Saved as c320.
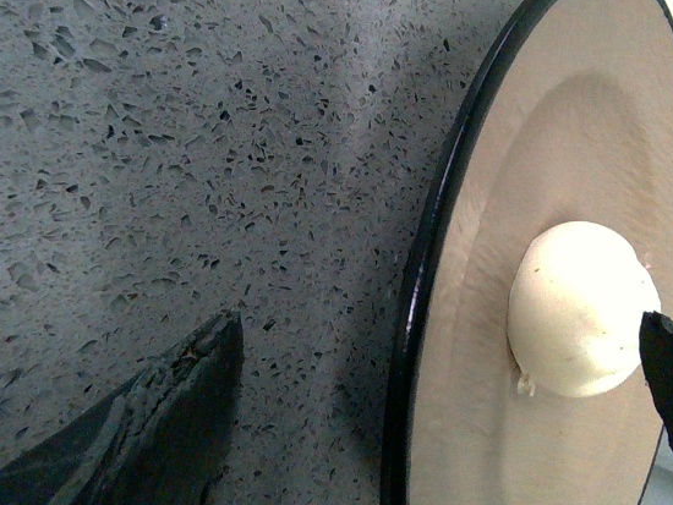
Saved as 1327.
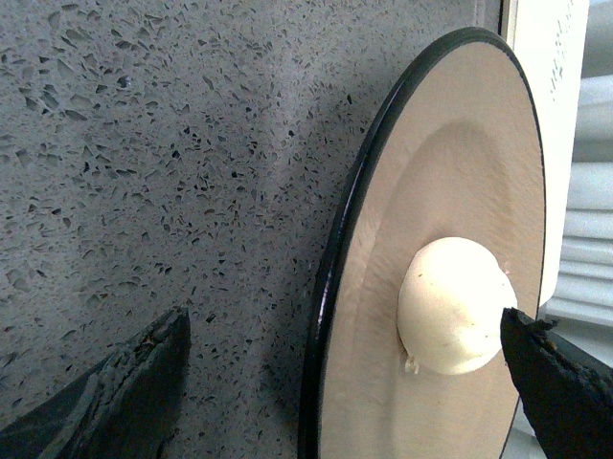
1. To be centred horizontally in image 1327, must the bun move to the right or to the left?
Left
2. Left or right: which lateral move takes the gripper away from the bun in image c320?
Left
